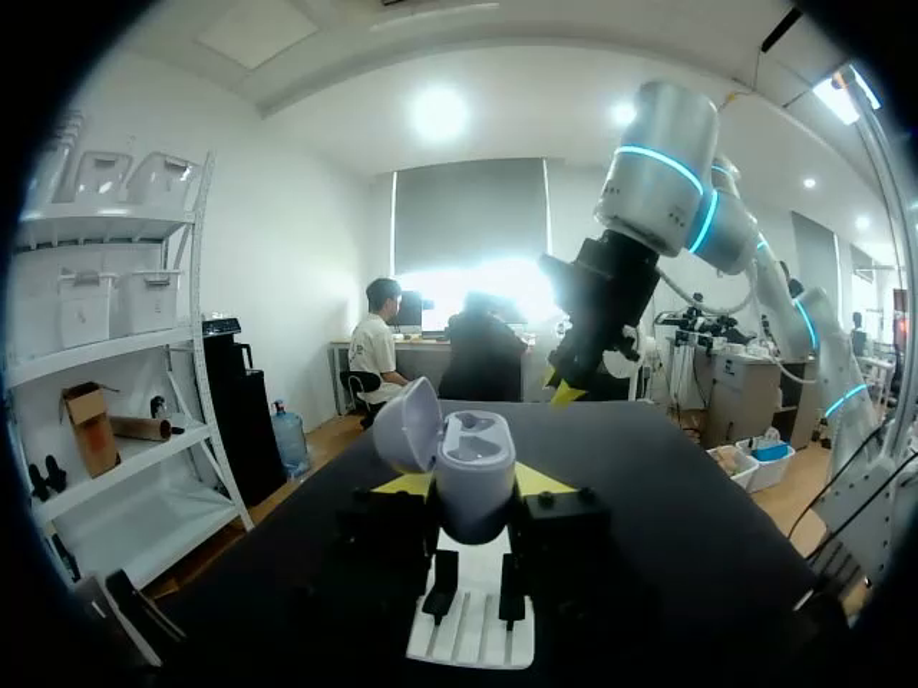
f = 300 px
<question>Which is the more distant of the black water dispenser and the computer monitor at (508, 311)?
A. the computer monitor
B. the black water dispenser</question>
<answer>A. the computer monitor</answer>
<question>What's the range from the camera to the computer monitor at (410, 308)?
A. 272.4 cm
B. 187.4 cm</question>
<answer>A. 272.4 cm</answer>
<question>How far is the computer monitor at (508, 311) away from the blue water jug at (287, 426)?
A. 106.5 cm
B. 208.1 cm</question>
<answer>B. 208.1 cm</answer>
